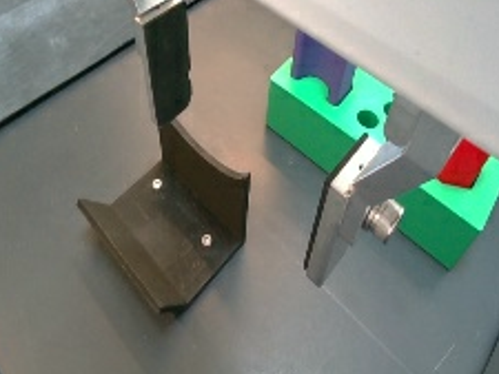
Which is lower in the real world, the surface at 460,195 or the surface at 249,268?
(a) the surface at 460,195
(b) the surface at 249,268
(b)
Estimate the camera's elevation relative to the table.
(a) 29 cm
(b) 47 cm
(a)
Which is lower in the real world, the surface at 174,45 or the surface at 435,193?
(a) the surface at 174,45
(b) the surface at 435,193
(b)
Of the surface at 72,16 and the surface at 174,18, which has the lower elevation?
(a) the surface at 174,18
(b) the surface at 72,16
(b)
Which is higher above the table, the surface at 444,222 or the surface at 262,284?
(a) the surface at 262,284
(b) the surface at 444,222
(b)
